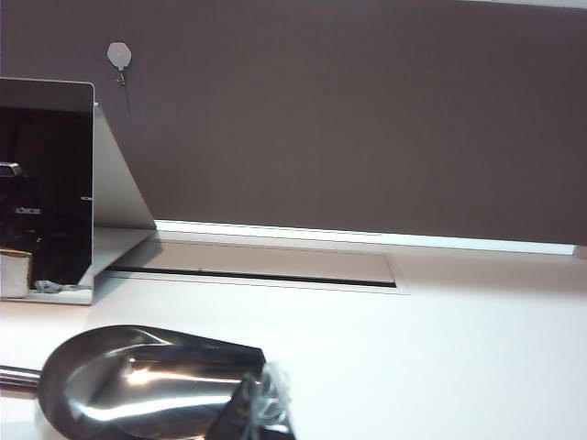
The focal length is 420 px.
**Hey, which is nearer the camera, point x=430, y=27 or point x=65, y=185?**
point x=65, y=185

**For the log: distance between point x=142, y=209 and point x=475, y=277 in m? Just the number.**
0.479

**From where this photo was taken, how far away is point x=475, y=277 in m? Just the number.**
0.574

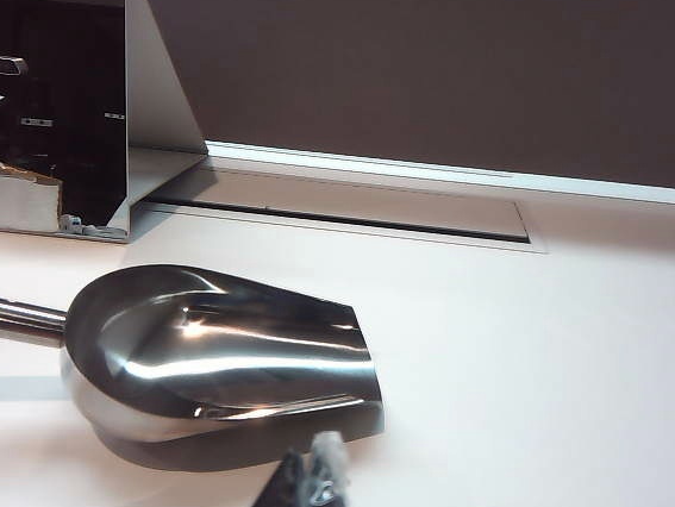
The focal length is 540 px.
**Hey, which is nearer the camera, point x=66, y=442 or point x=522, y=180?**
point x=66, y=442

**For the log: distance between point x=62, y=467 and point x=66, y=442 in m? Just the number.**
0.016

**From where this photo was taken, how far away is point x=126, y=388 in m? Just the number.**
0.269

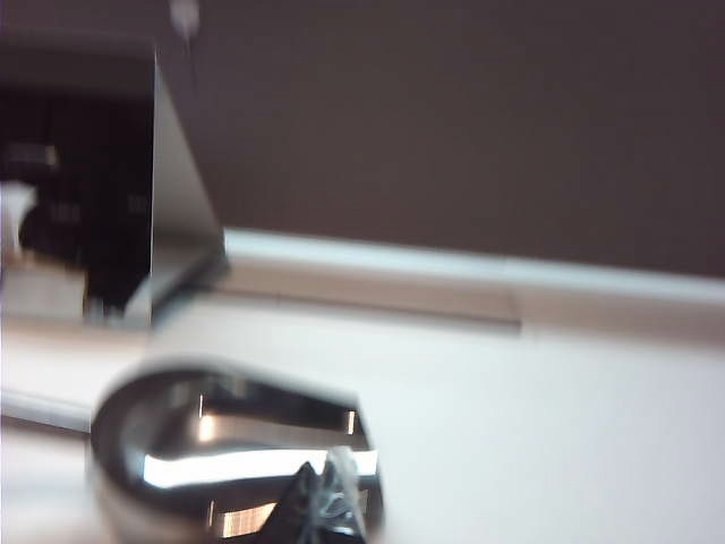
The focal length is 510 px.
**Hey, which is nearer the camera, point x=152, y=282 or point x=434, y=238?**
point x=152, y=282

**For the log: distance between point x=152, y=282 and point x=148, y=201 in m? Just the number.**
0.072

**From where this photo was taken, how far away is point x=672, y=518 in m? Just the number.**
0.322

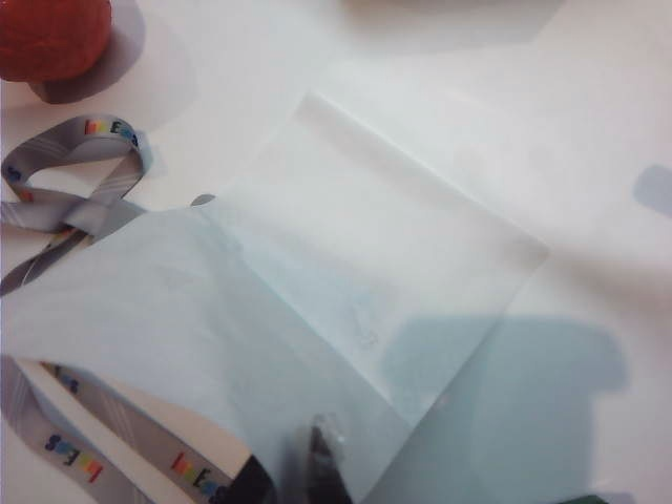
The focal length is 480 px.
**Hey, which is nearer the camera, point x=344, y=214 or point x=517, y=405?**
point x=517, y=405

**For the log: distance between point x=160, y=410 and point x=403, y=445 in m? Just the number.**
0.105

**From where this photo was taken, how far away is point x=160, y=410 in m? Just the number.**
0.207

